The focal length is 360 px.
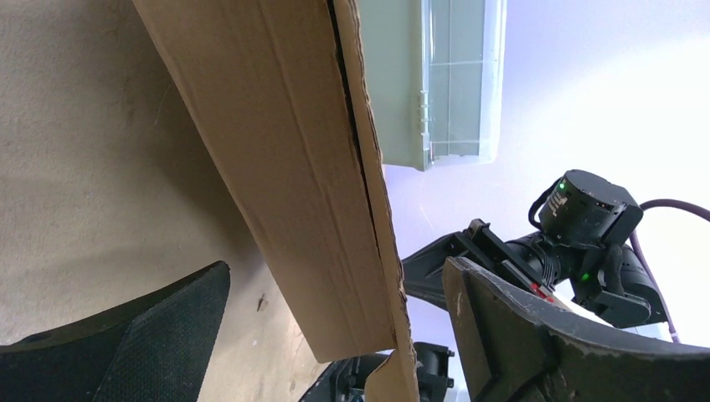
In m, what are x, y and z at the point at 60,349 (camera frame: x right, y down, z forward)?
(-0.055, 0.026, 0.065)

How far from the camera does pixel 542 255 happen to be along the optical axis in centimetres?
33.1

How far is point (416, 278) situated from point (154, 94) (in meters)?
0.230

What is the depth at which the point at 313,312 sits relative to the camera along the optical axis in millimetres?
208

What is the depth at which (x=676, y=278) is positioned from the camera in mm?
741

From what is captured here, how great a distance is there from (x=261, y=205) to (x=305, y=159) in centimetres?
3.2

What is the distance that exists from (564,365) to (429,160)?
19.62 inches

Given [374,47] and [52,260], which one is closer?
[52,260]

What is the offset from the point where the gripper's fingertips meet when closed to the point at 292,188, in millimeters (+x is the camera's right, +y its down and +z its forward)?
(-21, -31, 7)

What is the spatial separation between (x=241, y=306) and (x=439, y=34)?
428 millimetres

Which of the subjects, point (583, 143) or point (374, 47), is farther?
point (583, 143)

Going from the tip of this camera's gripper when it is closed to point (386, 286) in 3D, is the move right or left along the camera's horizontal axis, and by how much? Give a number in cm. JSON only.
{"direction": "right", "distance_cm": 2.2}

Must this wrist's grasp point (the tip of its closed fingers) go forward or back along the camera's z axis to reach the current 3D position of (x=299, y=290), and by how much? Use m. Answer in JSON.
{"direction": "forward", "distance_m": 0.048}

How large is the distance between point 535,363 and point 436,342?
2.679ft

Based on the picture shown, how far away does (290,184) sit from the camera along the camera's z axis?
0.508 feet

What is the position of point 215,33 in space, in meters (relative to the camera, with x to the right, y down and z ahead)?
(-0.049, -0.057, 0.119)

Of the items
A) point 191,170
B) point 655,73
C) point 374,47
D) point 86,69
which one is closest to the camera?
point 86,69

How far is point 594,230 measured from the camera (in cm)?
32.1

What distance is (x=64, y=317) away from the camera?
0.499 ft

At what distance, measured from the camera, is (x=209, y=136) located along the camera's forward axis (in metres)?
0.141

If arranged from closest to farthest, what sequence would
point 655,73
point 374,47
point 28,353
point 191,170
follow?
point 28,353
point 191,170
point 374,47
point 655,73

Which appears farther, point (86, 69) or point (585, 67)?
point (585, 67)

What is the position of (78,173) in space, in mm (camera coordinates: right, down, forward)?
(-124, -13, 156)

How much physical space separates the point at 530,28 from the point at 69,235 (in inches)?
35.77

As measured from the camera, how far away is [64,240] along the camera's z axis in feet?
0.496

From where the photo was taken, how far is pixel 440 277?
0.309 metres

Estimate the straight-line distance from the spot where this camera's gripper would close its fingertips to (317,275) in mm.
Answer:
45
